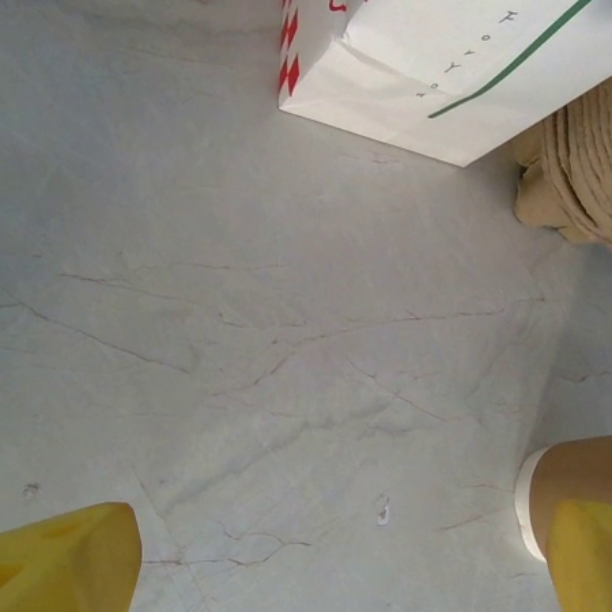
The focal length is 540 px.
If the camera turned away from the white paper bag at [441, 80] by mistake, from which edge of the view would the white paper bag at [441, 80] leave, right or left?
right
If you stood in front of the camera, facing it, which way, right or left, would you turn your head to look straight at the white paper bag at [441, 80]?
left
